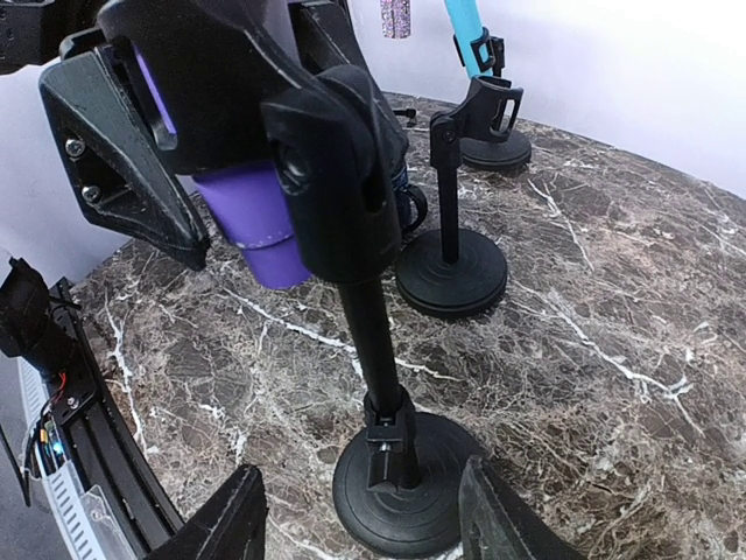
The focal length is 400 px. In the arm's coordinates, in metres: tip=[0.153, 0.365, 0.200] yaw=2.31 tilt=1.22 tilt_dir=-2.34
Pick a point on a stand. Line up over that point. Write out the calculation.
Stand: at (451, 271)
Where the gripper would land: (409, 549)
Offset right in the picture ≈ 0.054 m
Offset up in the picture ≈ 0.235 m
Picture right, in the arm's axes = (cos(yaw), sin(yaw)) = (cos(2.31), sin(2.31)) = (-0.674, 0.739)
Picture up, in the arm's axes = (-sin(yaw), cos(yaw)) = (-0.739, -0.674)
Move = offset right · picture right + offset up · picture up = 0.054 · (-0.674, 0.739) + 0.235 · (-0.739, -0.674) = (-0.210, -0.118) m
Target = tip + move = (0.153, 0.365) + (-0.210, -0.118) = (-0.057, 0.247) m
Length of the move = √((-0.210)² + (-0.118)²) = 0.241 m
Lined up to begin with (within 0.02 m)? 0.241 ≥ 0.02, so no
